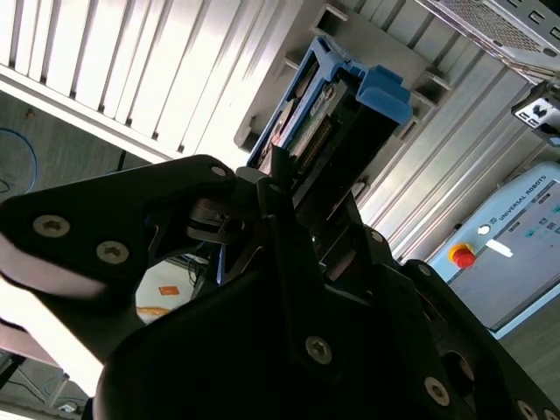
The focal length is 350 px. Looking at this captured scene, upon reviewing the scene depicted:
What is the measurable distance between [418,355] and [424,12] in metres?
0.437

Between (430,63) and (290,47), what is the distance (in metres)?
0.174

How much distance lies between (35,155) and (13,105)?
206 millimetres

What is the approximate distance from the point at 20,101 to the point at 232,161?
1.266m

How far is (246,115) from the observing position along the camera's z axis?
1.527 feet

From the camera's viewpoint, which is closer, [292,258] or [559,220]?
[292,258]

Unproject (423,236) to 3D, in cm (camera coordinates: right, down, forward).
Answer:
(23.4, 4.6, 56.0)

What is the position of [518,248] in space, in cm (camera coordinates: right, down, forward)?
(37.0, 6.2, 52.9)

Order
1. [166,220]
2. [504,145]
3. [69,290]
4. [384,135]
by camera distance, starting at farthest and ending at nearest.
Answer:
[504,145] > [384,135] > [166,220] > [69,290]

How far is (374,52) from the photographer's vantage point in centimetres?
41.7

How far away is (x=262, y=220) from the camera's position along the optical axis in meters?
0.101

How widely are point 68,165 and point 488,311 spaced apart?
1.550 metres

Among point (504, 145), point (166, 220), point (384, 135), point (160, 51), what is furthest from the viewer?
point (504, 145)

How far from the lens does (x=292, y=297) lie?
0.246 feet

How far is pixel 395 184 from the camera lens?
513mm

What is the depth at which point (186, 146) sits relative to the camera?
1.643 feet

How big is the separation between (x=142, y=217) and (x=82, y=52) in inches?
18.32

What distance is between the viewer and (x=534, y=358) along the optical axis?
200.8 cm

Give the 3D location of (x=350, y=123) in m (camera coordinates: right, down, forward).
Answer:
(0.025, -0.030, 0.123)

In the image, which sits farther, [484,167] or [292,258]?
[484,167]

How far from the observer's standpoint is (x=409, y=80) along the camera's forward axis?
429 mm

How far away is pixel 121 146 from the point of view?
1.645 feet
